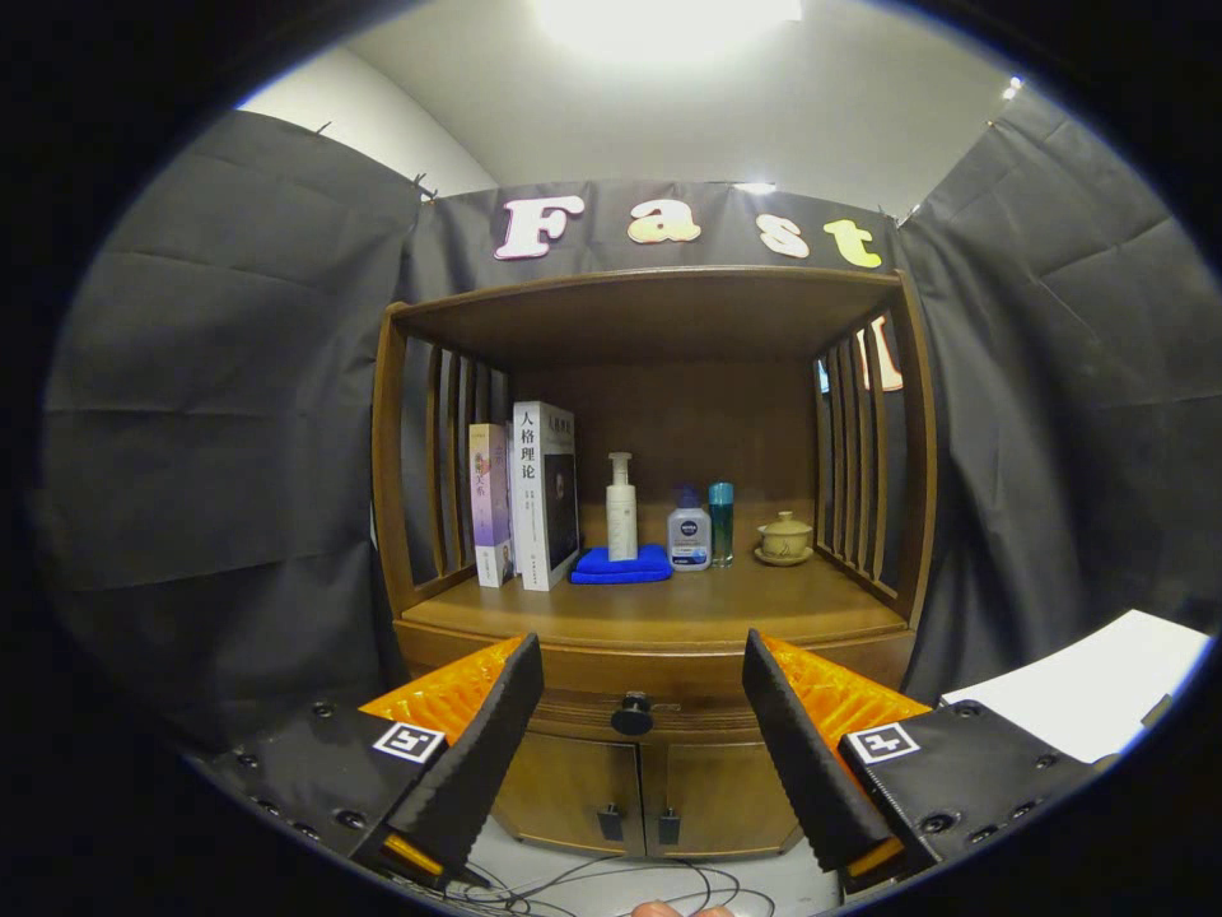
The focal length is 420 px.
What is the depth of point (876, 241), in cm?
121.0
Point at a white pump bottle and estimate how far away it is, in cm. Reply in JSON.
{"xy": [623, 494], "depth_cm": 59.3}
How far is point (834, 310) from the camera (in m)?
0.415
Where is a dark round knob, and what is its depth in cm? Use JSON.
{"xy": [634, 721], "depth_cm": 31.4}
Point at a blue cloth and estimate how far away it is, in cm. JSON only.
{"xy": [600, 571], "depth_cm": 53.1}
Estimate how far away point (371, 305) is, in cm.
86.7
